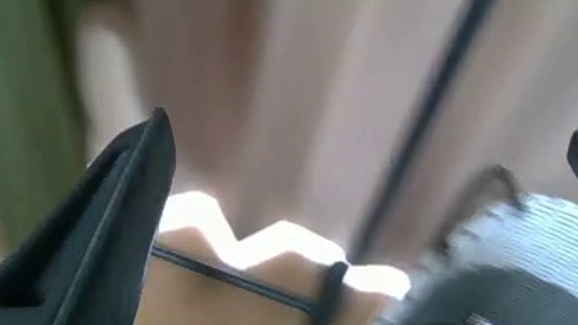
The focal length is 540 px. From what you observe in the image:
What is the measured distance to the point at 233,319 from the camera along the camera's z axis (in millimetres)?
886

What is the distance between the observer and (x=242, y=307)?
89.9 cm

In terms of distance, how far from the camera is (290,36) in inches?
29.10

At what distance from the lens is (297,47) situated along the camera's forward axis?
0.750m

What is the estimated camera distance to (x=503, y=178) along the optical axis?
2.631 feet

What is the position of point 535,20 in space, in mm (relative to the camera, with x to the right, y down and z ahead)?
(299, -172, 632)

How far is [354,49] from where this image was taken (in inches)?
28.63

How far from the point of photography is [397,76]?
2.412 feet

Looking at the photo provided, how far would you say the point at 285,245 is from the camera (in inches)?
38.10

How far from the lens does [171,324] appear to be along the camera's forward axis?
868mm

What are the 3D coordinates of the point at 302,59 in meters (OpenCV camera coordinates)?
(0.021, -0.144, 0.762)

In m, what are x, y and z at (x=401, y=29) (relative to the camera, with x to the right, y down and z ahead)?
(0.145, -0.170, 0.683)
